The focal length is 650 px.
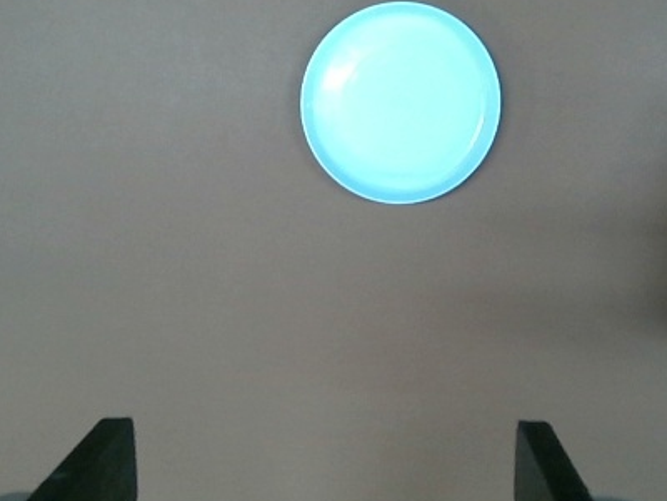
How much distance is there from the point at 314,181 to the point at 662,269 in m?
0.348

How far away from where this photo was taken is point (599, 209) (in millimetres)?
605

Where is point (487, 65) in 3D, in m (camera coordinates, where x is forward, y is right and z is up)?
(0.576, 0.141, 0.169)

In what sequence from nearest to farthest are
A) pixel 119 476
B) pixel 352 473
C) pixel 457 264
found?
pixel 119 476
pixel 457 264
pixel 352 473

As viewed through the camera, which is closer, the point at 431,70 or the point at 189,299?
the point at 431,70

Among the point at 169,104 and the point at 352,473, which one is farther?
the point at 352,473

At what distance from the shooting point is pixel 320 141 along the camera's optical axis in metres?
0.612

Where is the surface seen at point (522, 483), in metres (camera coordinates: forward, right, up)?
(0.144, 0.042, -0.052)

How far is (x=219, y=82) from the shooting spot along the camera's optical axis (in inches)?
24.59

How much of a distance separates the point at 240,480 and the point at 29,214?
35.4 cm

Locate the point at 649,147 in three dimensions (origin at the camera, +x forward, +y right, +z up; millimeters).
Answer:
(588, 298, 96)

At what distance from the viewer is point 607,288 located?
24.36 inches

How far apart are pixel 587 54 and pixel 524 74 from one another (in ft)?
0.199

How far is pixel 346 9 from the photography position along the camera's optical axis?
59.7 centimetres

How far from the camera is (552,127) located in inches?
23.45

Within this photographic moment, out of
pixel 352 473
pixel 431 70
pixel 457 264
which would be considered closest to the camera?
pixel 431 70

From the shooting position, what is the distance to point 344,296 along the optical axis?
2.139 feet

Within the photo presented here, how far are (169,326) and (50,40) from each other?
1.008ft

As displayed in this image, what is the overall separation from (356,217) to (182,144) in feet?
0.610

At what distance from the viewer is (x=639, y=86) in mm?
578

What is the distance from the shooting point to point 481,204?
2.027ft

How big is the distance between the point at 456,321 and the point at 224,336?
0.236 metres
